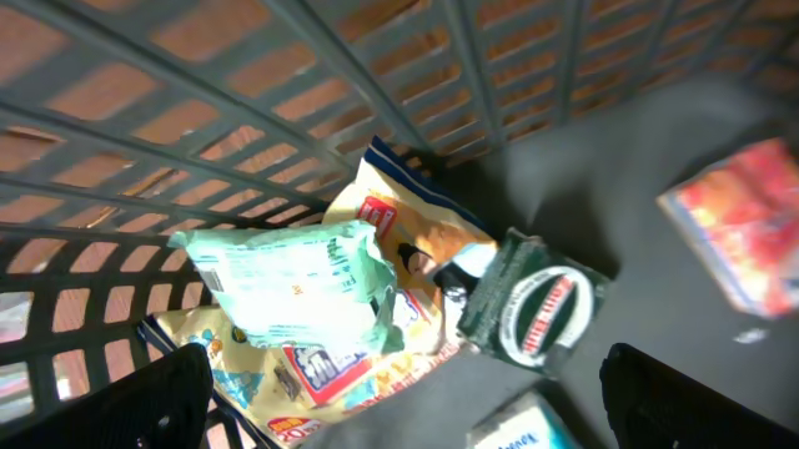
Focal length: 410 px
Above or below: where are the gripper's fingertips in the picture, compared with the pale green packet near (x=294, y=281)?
Below.
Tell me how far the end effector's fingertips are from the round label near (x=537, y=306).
130 millimetres.
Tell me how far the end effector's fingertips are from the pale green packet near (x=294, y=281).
98 millimetres.
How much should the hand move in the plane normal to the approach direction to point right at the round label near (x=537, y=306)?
Right by 69 millimetres, down by 55 millimetres.
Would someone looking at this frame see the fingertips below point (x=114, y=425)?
No.
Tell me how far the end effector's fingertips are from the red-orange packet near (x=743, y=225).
191 millimetres.
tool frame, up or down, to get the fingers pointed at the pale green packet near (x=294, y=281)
Down.
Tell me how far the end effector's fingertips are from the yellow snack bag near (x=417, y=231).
104 millimetres.
